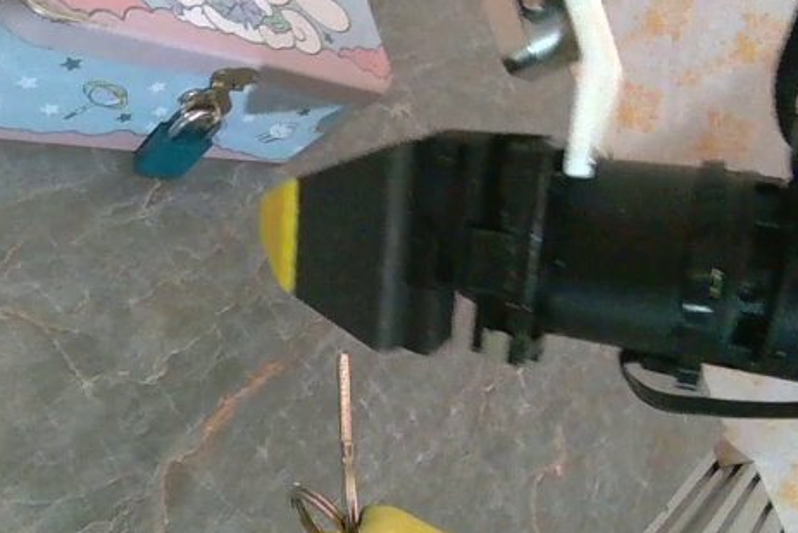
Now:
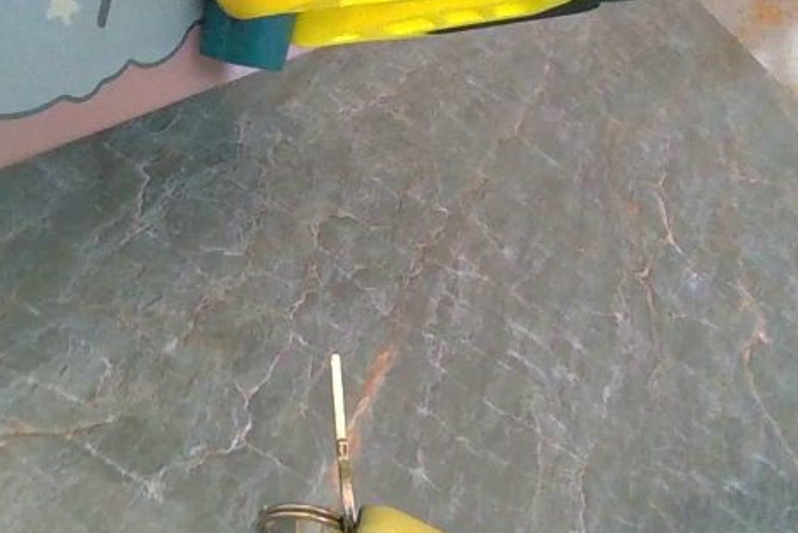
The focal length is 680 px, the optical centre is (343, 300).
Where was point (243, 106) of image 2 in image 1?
[244, 161]
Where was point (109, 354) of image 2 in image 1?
[90, 290]
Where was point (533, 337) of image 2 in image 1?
[382, 397]
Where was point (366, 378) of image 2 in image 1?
[253, 375]
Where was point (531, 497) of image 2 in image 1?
[333, 501]
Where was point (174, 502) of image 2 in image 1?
[96, 399]
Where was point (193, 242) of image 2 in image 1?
[173, 239]
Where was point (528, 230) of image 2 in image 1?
hidden
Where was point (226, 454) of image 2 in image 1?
[141, 384]
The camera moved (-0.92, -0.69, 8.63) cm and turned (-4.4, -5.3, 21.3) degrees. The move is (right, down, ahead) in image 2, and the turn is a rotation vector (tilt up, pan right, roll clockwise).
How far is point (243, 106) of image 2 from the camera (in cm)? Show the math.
In image 1: (244, 161)
Lens distortion: small
With the camera's turn undone = (244, 161) rotated by (4.4, 5.3, -21.3) degrees = (252, 143)
Parallax in y = 143 - 106 = 37 px
Pixels from centre = 143 - 300 = -157 px
Depth = (focal length × move down - pixels from centre × move ahead) / parallax = (680 × (-0.69) - (-157) × 8.63) / 37 = (-469.2 - (-1354.91)) / 37 = 885.71 / 37 = 23.9 cm
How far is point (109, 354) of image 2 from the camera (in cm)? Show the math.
In image 1: (90, 290)
Lens distortion: small
With the camera's turn undone = (90, 290) rotated by (4.4, 5.3, -21.3) degrees = (162, 318)
Parallax in x = 162 - 109 = 53 px
Pixels from centre = 162 - 343 = -181 px
Depth = (focal length × move right - pixels from centre × move ahead) / parallax = (680 × (-0.92) - (-181) × 8.63) / 53 = (-625.6 - (-1562.03)) / 53 = 936.43 / 53 = 17.7 cm
